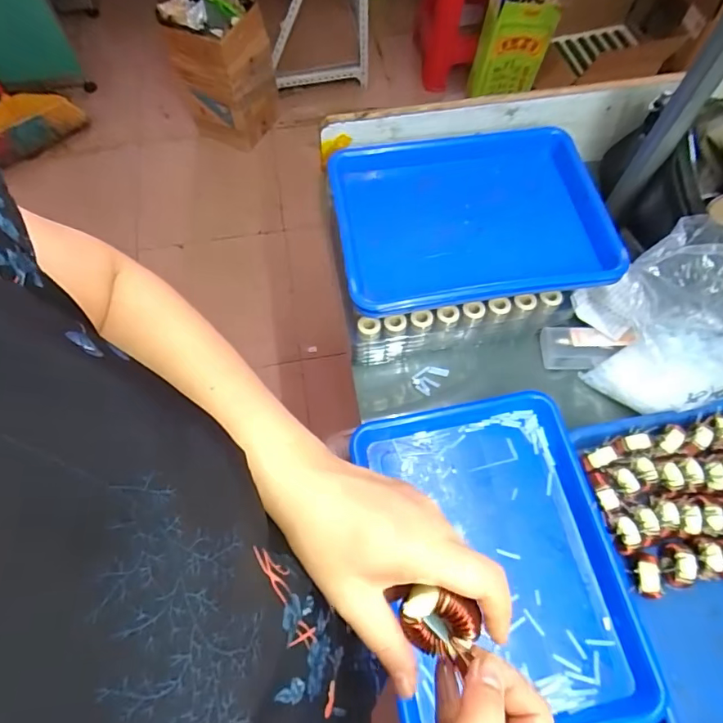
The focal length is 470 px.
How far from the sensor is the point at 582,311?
0.59 m

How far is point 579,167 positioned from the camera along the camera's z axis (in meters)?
0.62

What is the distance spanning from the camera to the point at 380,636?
0.25 m

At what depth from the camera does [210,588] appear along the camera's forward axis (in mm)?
184

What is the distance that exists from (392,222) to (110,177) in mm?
1507

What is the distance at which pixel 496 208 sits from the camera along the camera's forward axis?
2.068 feet

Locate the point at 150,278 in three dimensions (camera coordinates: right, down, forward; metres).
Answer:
(-0.151, -0.059, 0.339)

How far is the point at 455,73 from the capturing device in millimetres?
1586

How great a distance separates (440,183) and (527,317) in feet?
0.71

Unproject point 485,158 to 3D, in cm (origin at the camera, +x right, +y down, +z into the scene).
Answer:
(16.4, -26.8, 62.4)

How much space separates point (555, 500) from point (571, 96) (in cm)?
51.1

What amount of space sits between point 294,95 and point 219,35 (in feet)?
1.31

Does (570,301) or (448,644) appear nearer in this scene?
(448,644)

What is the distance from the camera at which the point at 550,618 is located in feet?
1.59

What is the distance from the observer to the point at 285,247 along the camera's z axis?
1.56m

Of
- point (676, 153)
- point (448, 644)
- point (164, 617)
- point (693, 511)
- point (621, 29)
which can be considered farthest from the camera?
point (621, 29)

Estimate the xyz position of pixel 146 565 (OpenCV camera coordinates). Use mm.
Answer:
(-76, 72, 166)

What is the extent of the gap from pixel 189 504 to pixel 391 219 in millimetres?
504

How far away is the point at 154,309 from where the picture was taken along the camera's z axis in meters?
0.32

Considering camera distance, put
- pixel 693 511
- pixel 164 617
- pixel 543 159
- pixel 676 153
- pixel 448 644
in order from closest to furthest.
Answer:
1. pixel 164 617
2. pixel 448 644
3. pixel 693 511
4. pixel 676 153
5. pixel 543 159

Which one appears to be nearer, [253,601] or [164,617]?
[164,617]

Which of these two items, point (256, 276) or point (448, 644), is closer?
point (448, 644)

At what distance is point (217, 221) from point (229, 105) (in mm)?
374
